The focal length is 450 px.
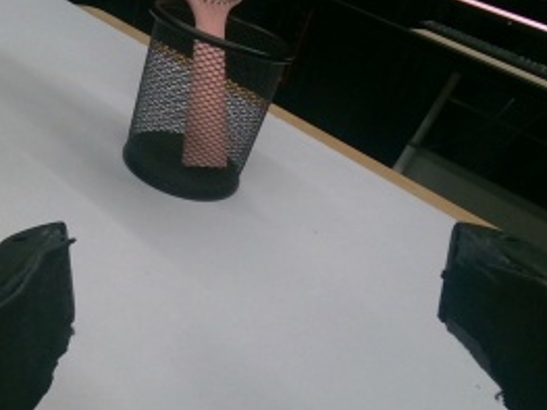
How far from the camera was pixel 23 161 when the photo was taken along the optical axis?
24.9 cm

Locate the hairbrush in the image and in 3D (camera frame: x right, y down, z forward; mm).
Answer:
(206, 57), at (-36, -79, 241)

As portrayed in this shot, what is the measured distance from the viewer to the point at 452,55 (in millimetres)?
1068

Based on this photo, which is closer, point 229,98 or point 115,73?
point 229,98

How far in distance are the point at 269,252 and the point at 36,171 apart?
142mm

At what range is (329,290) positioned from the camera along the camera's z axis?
0.259 m

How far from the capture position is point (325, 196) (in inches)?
14.34

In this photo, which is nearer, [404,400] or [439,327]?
[404,400]

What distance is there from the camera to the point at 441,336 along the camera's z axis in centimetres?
26.4

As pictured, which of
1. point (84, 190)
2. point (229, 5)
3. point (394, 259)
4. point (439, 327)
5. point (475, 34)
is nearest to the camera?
point (84, 190)

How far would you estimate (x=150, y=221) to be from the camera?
0.814ft

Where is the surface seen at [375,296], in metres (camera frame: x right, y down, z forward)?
(0.058, 0.054, 0.271)

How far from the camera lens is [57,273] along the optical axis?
78 mm

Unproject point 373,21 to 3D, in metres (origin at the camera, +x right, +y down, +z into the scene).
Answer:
(0.233, -0.434, 1.115)

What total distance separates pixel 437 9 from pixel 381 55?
23.7 cm

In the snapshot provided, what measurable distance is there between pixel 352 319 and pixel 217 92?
0.144m

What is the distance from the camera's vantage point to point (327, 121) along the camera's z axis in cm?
187.0

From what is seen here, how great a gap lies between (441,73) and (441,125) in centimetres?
19.5

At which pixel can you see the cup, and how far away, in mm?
[200, 111], 257 mm
